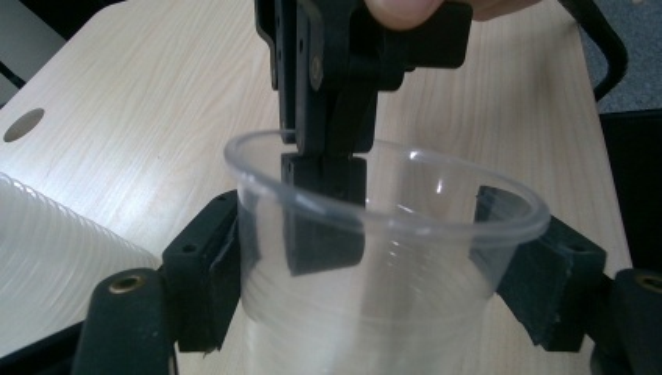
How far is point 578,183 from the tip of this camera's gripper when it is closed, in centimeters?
11.1

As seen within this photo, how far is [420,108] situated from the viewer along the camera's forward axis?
0.679 ft

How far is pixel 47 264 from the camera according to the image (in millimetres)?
145

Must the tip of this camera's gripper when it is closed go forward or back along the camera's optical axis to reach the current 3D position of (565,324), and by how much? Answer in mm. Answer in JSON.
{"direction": "back", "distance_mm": 43}

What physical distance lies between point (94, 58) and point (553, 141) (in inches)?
19.44

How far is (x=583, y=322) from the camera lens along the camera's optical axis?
0.070 metres

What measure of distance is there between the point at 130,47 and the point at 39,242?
0.338m

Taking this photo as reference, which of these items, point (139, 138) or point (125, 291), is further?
point (139, 138)

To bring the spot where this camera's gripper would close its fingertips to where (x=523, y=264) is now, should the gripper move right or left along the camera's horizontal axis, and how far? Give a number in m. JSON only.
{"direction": "right", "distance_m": 0.035}

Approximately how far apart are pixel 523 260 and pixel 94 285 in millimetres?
182

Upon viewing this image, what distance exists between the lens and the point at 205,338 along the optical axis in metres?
0.072

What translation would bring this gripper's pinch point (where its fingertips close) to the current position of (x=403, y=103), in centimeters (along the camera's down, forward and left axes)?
(-6.0, 10.0, -3.6)

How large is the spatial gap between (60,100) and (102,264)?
313 millimetres

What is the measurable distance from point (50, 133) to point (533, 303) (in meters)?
0.431

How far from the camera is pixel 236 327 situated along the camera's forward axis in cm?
16.5

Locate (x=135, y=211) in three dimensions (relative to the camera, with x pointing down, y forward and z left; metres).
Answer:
(0.017, 0.235, 0.137)

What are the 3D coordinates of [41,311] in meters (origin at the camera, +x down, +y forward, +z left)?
(0.053, 0.143, 0.123)

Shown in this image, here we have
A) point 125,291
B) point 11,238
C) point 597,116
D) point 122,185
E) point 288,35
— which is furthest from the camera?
point 122,185

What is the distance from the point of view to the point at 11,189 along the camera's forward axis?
140 millimetres

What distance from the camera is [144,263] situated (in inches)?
7.68

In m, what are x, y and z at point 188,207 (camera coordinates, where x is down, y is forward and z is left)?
(0.013, 0.221, 0.093)

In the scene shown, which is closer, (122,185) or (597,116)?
(597,116)

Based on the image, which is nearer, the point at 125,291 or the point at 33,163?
the point at 125,291

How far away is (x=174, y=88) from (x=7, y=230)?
211 millimetres

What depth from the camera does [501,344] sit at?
0.421ft

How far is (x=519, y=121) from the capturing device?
18.1 centimetres

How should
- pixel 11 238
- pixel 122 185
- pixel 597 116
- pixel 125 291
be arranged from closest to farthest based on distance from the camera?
pixel 125 291
pixel 11 238
pixel 597 116
pixel 122 185
